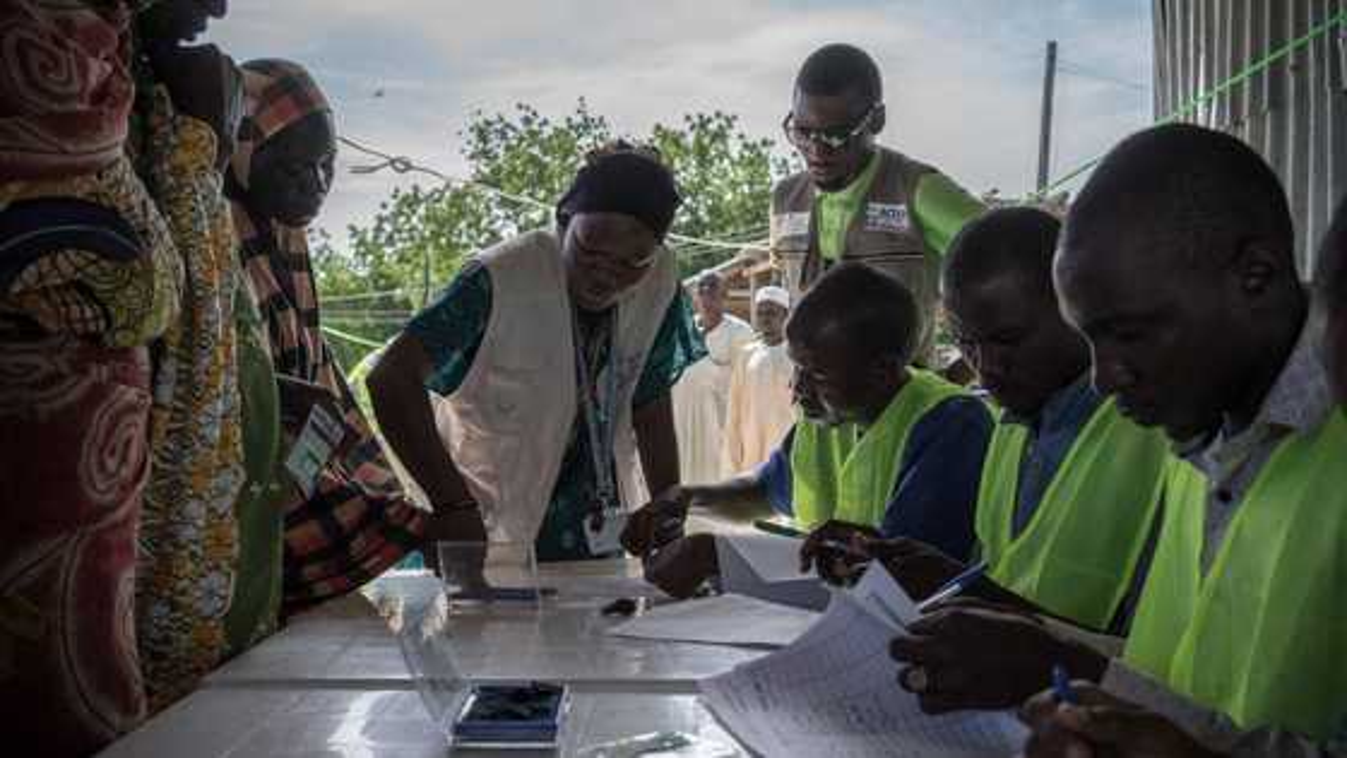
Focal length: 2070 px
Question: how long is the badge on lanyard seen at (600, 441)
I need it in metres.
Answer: Maybe 0.45 metres.

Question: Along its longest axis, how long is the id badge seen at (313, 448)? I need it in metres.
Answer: I'd guess 0.13 metres.

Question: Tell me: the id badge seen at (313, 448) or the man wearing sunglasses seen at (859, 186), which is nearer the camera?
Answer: The id badge sits closer.

